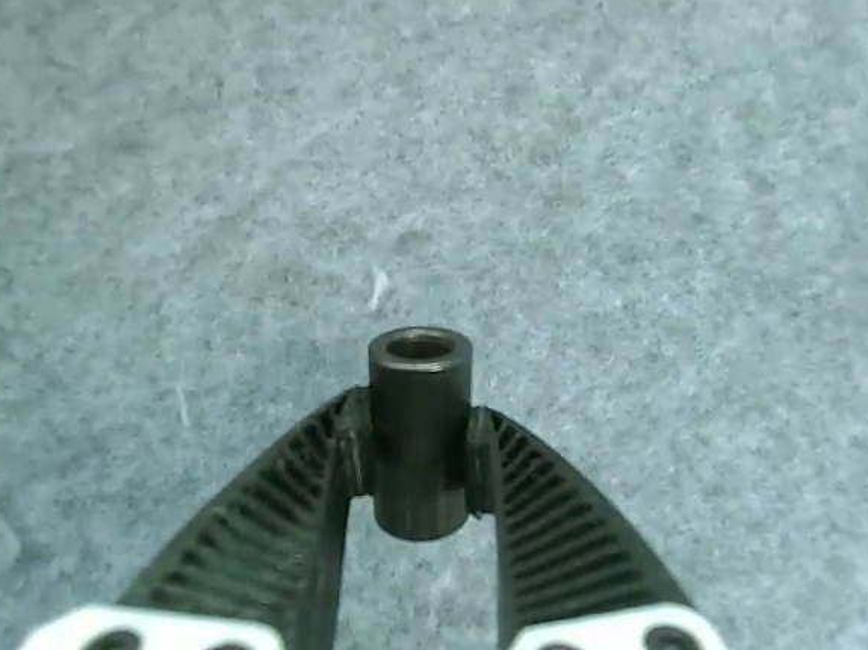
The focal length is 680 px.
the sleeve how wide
0.6 inches
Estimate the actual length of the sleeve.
1.5 inches
